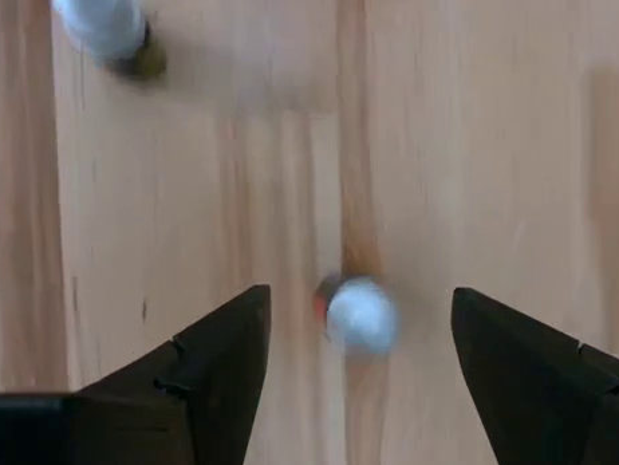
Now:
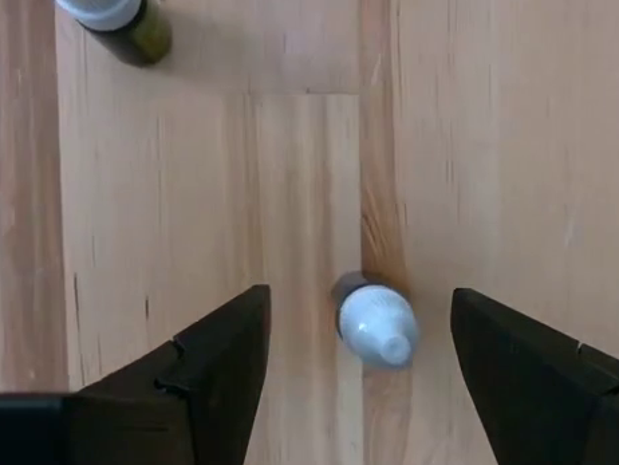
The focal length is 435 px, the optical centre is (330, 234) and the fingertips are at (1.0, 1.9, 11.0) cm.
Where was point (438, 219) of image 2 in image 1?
[410, 225]
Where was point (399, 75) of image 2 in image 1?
[373, 96]
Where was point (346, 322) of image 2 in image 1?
[333, 320]
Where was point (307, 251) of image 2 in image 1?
[294, 254]
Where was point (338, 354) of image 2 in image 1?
[321, 349]
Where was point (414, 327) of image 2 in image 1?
[393, 323]
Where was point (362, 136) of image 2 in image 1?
[341, 151]
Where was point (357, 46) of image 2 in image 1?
[335, 69]
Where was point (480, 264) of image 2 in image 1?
[446, 265]
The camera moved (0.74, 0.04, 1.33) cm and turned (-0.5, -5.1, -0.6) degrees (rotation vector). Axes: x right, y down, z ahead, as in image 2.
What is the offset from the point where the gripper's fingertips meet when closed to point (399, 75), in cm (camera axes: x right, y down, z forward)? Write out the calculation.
Same point in image 1: (373, 96)
Lens distortion: small
Corrected for the turn = (373, 96) rotated by (0.5, 5.1, 0.6) degrees = (414, 91)
Parallax in y = 91 - 75 = 16 px
Pixels from centre = 91 - 234 = -143 px
Depth = (focal length * move down - pixels from centre * move ahead) / parallax = (435 * 0.04 - (-143) * 1.33) / 16 = (17.4 - (-190.19)) / 16 = 207.59 / 16 = 13.0 cm
Right of the camera = (x - centre x) * depth / focal length = (399 - 330) * 13.0 / 435 = 2.1 cm
Down from the camera = (y - centre y) * depth / focal length = (75 - 234) * 13.0 / 435 = -4.8 cm
From the fingertips = (right, down, depth) - fingertips = (2.1, -4.8, 13.0) - (1.0, 1.9, 11.0) = (1.1, -6.7, 2.0) cm
Would closing now pinch that exact spot? no
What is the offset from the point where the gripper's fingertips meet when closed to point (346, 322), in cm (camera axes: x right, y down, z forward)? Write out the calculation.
Same point in image 1: (333, 320)
Lens distortion: small
Corrected for the turn = (333, 320) rotated by (0.5, 5.1, 0.6) degrees = (371, 317)
Parallax in x = 371 - 346 = 25 px
Pixels from centre = 371 - 330 = 41 px
Depth = (focal length * move right - pixels from centre * move ahead) / parallax = (435 * 0.74 - 41 * 1.33) / 25 = (321.9 - 54.53) / 25 = 267.37 / 25 = 10.7 cm
Right of the camera = (x - centre x) * depth / focal length = (346 - 330) * 10.7 / 435 = 0.4 cm
Down from the camera = (y - centre y) * depth / focal length = (322 - 234) * 10.7 / 435 = 2.2 cm
From the fingertips = (right, down, depth) - fingertips = (0.4, 2.2, 10.7) - (1.0, 1.9, 11.0) = (-0.6, 0.3, -0.3) cm
Would closing now pinch that exact spot? yes
